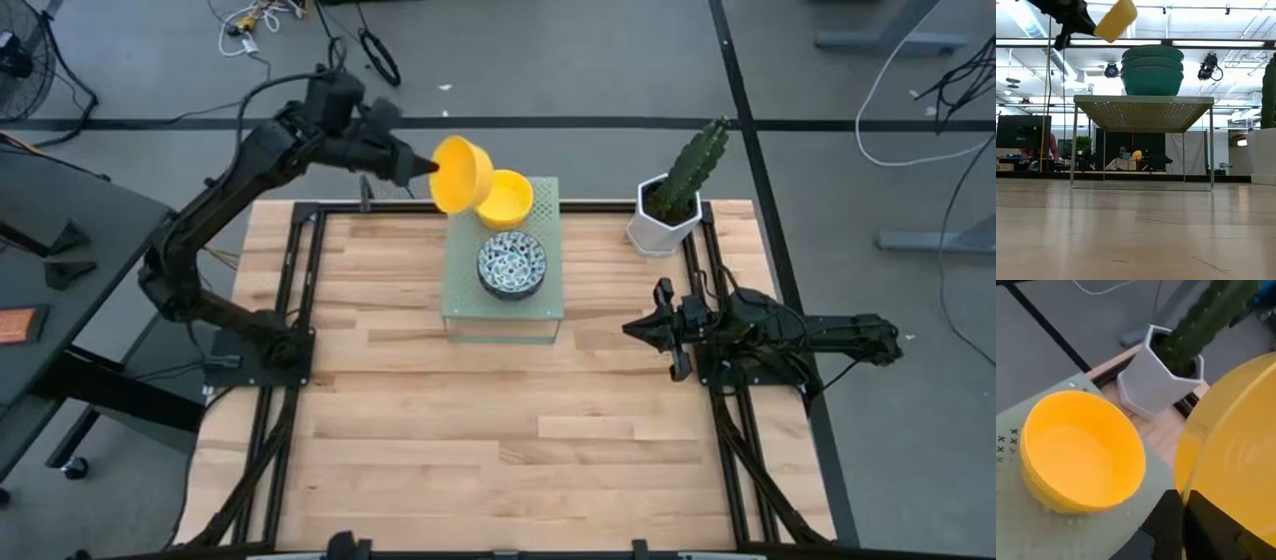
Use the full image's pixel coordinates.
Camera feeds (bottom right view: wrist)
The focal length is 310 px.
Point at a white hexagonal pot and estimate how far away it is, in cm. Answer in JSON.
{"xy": [1156, 369], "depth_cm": 54.8}
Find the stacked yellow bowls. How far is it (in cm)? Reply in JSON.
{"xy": [1083, 460], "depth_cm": 32.0}
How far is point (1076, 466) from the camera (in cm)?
31.3
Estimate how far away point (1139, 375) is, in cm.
58.3
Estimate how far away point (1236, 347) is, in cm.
313.1
